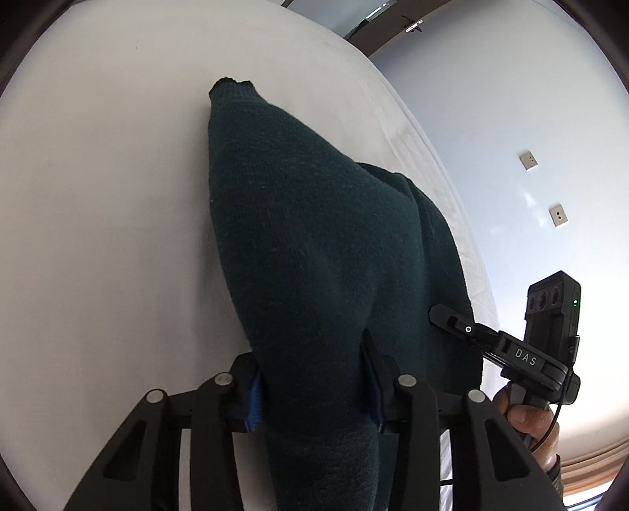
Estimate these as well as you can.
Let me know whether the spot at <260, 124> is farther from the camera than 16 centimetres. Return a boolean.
false
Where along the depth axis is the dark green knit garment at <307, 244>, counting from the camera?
10.6 centimetres
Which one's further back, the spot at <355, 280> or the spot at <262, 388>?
the spot at <355, 280>
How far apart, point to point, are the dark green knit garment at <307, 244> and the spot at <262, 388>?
6.5 centimetres
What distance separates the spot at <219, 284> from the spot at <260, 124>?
9.9 centimetres
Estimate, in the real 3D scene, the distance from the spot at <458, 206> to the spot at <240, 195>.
52.0 centimetres
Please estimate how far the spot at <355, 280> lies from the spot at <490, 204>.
124.9 centimetres
